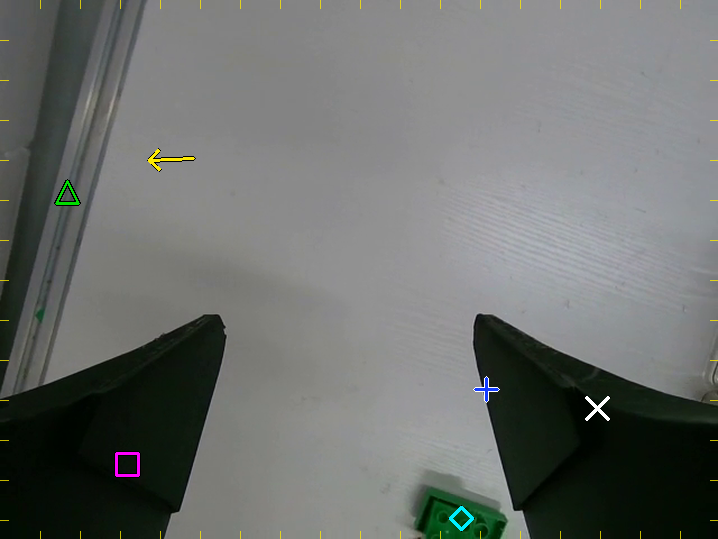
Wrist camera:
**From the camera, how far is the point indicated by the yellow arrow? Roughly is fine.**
33 centimetres

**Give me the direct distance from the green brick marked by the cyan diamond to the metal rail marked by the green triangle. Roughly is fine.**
40 centimetres

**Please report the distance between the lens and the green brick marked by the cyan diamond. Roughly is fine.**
32 centimetres

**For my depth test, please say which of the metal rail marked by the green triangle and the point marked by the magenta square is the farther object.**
the metal rail marked by the green triangle

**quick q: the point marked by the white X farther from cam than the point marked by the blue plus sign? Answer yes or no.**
no

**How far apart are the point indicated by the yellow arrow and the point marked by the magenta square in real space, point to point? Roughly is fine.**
29 centimetres

